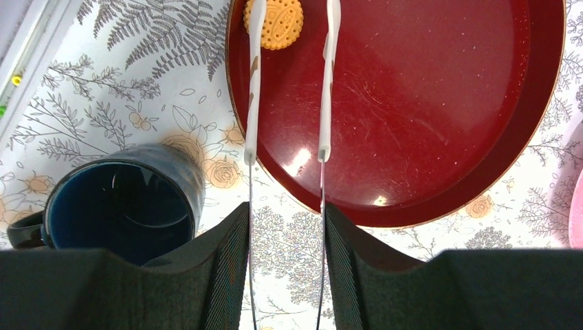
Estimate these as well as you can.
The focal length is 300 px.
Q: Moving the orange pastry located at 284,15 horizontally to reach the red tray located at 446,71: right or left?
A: right
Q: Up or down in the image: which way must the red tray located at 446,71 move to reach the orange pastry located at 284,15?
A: up
